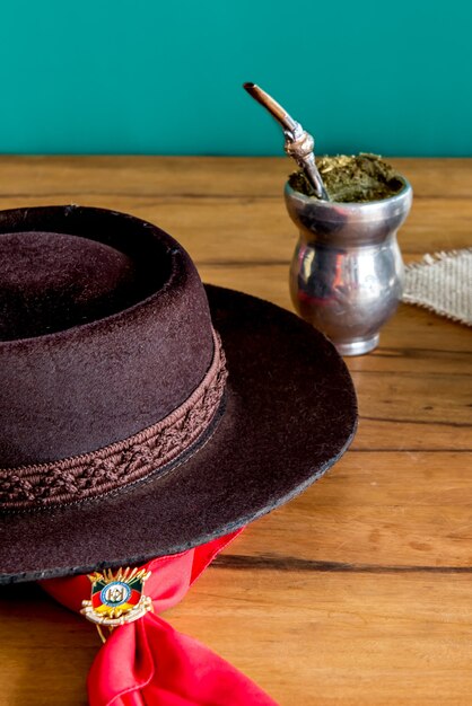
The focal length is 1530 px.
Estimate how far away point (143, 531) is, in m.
0.862
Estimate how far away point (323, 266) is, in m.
1.087
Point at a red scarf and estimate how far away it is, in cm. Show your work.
Position in the image: (159, 645)
Edge pixels: (82, 575), (274, 704)
Apparent size = sqrt((274 - 82)^2 + (704 - 575)^2) = 231 px
Real size ≈ 12.6 cm
Distance = focal length * real size / apparent size = 1530 * 12.6 / 231 = 83.5 cm
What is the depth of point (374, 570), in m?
0.901
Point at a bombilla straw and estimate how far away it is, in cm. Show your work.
Position in the image: (293, 139)
Edge pixels: (254, 84), (329, 200)
Apparent size = sqrt((329 - 254)^2 + (200 - 84)^2) = 138 px
Real size ≈ 9.3 cm
Distance = focal length * real size / apparent size = 1530 * 9.3 / 138 = 103.1 cm
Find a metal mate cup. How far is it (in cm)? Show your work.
Position in the image: (348, 265)
Edge pixels: (348, 204), (348, 353)
Apparent size = 353 - 204 = 149 px
Real size ≈ 10.6 cm
Distance = focal length * real size / apparent size = 1530 * 10.6 / 149 = 108.8 cm
